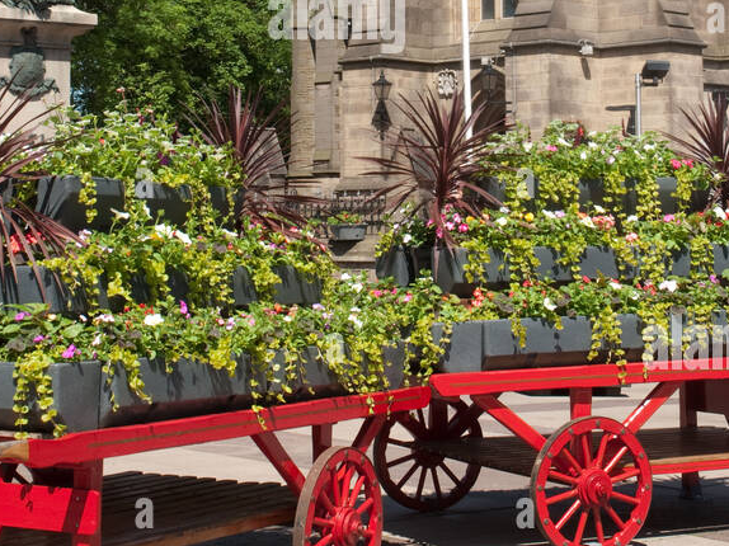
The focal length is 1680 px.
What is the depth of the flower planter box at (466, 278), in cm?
860.2
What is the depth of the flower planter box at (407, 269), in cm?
893.8
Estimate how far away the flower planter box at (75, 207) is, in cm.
682.4
